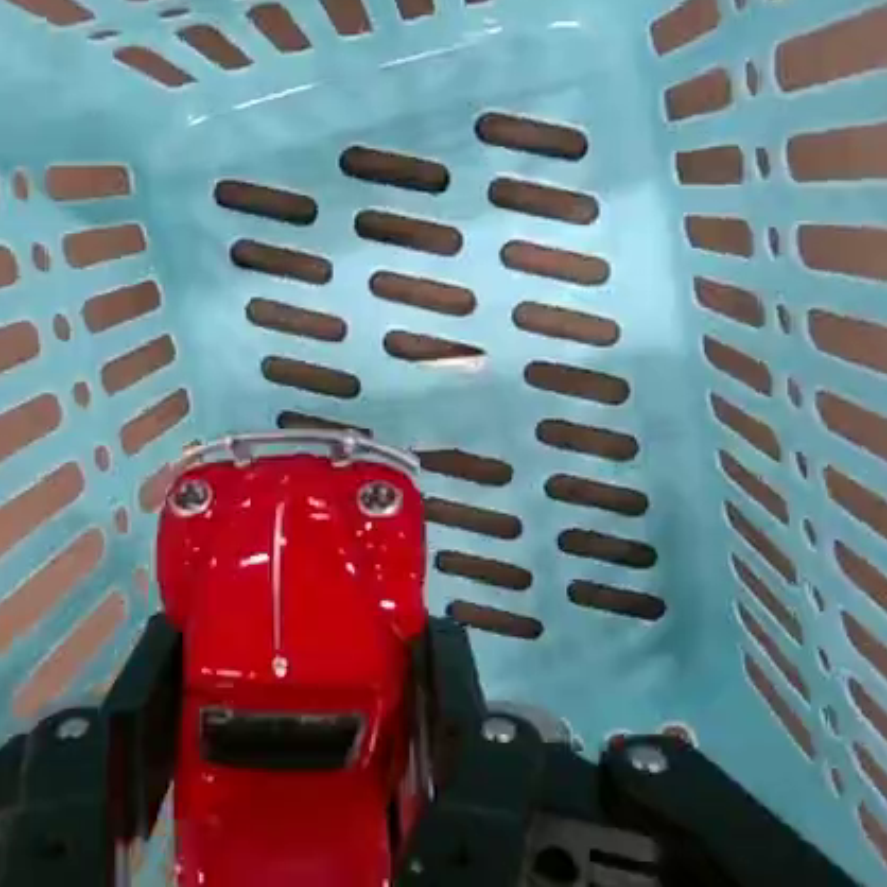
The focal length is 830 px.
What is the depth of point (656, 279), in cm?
28.3
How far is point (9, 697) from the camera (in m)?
0.181
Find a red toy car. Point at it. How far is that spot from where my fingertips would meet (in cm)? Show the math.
Where the fingertips would meet: at (312, 656), depth: about 15.6 cm
Red toy car: at (293, 557), depth: about 12.9 cm
Forward = object depth - fingertip depth = 12.9 - 15.6 = -2.7 cm
Right of the fingertips: about -0.1 cm
Down from the fingertips: about -2.4 cm
Distance = sqrt(forward^2 + right^2 + down^2) = sqrt((-2.7)^2 + (-0.1)^2 + (-2.4)^2) = 3.6 cm
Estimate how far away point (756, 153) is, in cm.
19.6
